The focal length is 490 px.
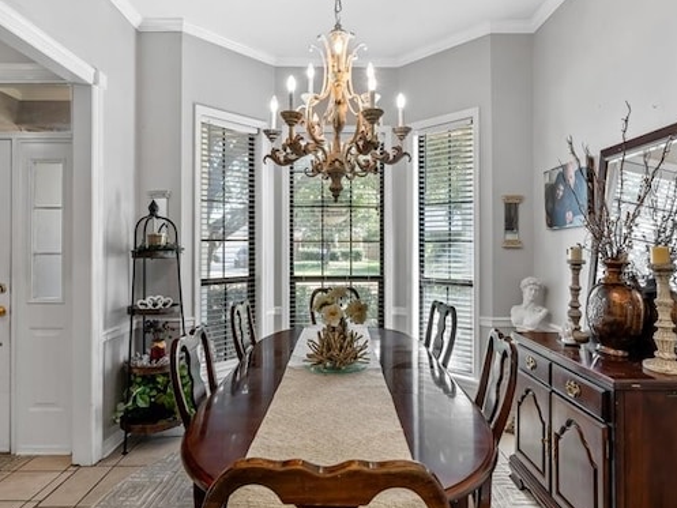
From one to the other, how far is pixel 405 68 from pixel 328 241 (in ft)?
5.71

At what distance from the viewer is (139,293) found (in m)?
3.71

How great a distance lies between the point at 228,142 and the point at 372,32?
1529 millimetres

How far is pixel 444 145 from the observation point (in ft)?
13.9

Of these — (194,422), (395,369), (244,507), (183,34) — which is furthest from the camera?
(183,34)

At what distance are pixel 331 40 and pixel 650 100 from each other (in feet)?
5.33

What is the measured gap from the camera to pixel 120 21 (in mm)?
3495

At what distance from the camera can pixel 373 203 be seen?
15.0ft

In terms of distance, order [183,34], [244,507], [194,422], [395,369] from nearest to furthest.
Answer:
[244,507] < [194,422] < [395,369] < [183,34]

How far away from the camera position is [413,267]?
4.43 metres

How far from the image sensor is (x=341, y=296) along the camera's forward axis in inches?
95.6

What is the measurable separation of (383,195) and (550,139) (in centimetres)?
153

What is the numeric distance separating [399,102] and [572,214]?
1.53 metres

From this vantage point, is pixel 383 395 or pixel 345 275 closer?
pixel 383 395

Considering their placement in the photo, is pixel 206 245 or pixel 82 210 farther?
pixel 206 245

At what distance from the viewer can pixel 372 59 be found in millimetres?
4478

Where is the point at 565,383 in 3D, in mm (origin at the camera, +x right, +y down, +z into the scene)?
(1023, 580, 2223)

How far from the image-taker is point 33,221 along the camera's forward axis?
3381mm

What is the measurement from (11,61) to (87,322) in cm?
180

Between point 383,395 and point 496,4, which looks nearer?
point 383,395

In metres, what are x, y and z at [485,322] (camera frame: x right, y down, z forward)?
(1.17, 0.54, 3.92)

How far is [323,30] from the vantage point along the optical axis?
13.0 feet

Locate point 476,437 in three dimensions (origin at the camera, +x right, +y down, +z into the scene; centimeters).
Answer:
(43, 58, 156)
